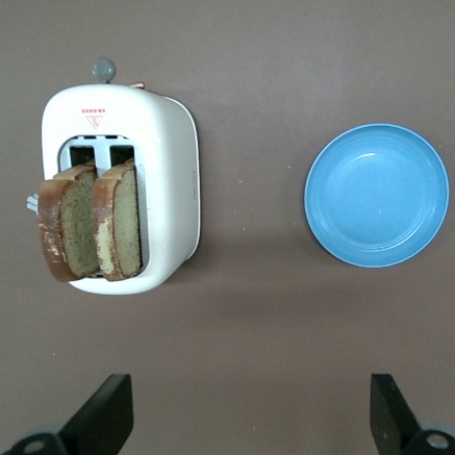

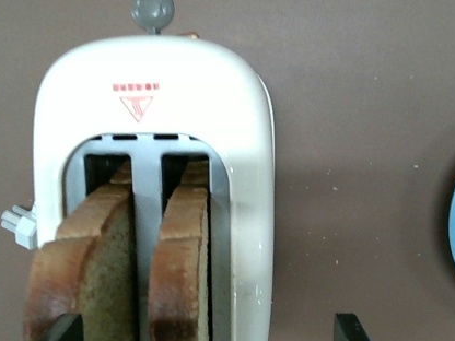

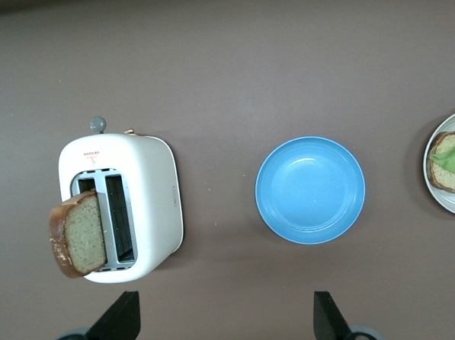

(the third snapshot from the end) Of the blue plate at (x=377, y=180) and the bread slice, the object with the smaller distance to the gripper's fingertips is the bread slice.
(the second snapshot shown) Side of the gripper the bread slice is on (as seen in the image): left
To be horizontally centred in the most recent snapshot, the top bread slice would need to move right.
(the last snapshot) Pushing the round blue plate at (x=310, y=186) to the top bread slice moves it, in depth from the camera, closer
